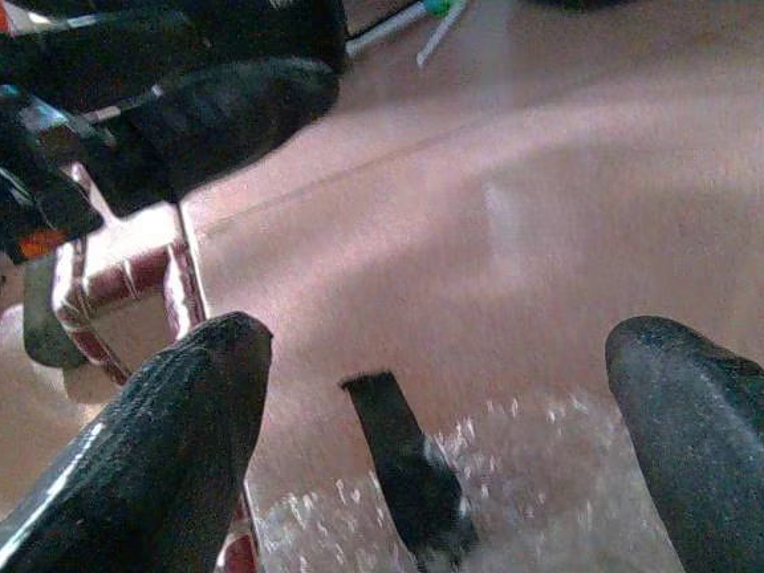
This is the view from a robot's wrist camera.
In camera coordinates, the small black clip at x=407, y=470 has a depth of 13 cm.
